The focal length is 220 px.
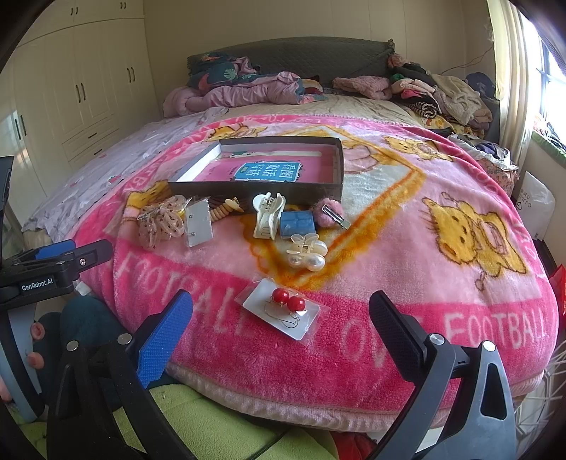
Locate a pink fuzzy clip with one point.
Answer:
[333, 214]

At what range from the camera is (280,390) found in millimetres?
165

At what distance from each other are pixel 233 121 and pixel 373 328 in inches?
32.33

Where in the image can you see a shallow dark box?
(255, 189)

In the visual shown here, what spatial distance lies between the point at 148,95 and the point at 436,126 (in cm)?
325.4

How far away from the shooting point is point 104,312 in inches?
8.82

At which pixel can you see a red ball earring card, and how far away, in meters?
(287, 311), 0.199 meters

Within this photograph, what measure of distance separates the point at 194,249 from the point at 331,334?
204 mm

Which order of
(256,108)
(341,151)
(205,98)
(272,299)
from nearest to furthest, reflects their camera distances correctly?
(272,299)
(341,151)
(256,108)
(205,98)

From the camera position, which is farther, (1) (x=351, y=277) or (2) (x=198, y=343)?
(1) (x=351, y=277)

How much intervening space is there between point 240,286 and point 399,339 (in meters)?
0.19

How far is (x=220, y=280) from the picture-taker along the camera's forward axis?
0.792 feet

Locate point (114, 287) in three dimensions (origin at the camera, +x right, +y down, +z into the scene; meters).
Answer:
(-0.244, 0.080, 0.240)

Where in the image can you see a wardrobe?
(78,85)

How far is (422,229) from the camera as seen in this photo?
262 mm

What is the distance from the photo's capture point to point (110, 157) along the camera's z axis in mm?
816

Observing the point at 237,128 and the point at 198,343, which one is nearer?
the point at 198,343

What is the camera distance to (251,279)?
0.24 metres

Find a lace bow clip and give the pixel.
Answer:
[161, 221]

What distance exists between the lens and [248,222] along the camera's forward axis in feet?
1.00

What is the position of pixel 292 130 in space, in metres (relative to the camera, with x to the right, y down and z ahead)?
(0.037, -0.323, 0.638)

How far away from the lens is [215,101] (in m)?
1.29
